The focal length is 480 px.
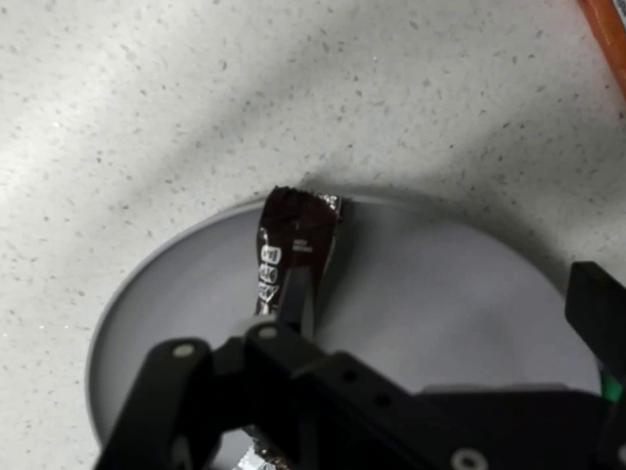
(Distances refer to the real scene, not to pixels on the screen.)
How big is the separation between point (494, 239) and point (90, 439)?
26.1cm

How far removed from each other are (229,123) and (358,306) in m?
0.105

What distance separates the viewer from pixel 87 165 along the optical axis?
221 mm

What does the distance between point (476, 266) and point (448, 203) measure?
3.2cm

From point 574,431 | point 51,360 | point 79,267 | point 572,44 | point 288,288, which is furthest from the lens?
point 51,360

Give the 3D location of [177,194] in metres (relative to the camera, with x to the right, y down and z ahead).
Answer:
(-0.061, -0.019, 0.222)

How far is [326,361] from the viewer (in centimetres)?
9.6

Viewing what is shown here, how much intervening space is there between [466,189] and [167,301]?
153mm

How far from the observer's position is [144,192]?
0.735 feet

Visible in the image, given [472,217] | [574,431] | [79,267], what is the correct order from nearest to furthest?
[574,431] < [472,217] < [79,267]

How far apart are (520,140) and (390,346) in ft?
0.388

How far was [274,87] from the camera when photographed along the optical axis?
19.7 cm

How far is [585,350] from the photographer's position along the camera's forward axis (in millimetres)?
222

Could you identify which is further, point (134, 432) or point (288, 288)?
point (288, 288)

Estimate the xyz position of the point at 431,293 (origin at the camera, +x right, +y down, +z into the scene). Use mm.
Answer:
(57, 28, 226)

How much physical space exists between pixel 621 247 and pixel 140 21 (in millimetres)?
228

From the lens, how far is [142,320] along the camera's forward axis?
24.6 centimetres

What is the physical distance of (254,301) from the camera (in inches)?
9.41

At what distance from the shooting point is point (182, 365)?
104 millimetres

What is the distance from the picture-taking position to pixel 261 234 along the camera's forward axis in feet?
0.628

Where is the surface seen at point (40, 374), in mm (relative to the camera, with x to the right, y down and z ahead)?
(-151, 77, 279)

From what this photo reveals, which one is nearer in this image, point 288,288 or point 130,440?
point 130,440
